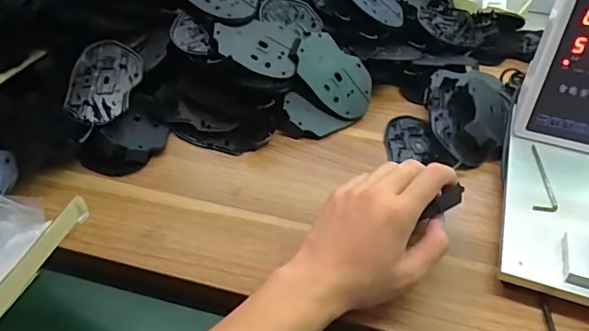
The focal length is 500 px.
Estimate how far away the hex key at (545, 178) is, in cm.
50.0
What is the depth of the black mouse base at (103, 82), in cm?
55.3
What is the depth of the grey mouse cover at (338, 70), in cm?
60.1
